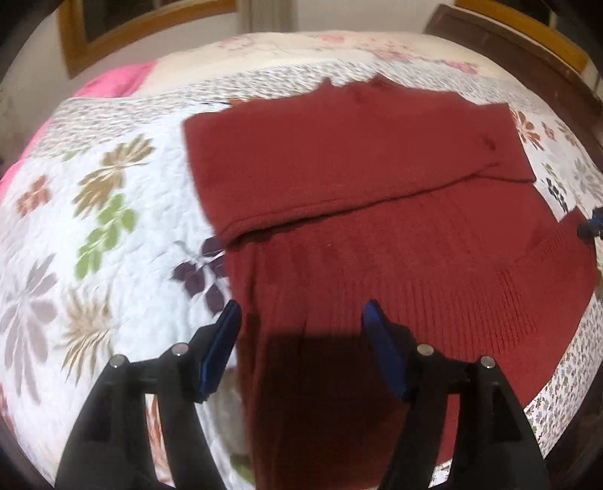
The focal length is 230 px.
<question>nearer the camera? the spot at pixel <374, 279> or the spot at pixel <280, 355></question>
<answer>spot at pixel <280, 355></answer>
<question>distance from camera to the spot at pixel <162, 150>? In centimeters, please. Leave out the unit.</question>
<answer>21.1</answer>
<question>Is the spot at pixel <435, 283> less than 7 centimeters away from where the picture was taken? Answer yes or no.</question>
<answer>No</answer>
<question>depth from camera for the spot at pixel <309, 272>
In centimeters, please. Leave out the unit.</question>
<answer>15.9</answer>
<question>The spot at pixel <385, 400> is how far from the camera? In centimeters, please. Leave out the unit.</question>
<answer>11.5</answer>
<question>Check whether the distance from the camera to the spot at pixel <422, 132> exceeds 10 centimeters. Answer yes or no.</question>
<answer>Yes</answer>
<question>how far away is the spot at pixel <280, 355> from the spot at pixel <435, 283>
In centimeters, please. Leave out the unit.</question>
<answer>12.3</answer>
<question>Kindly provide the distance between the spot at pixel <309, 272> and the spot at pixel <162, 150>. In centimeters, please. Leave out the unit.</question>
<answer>21.5</answer>
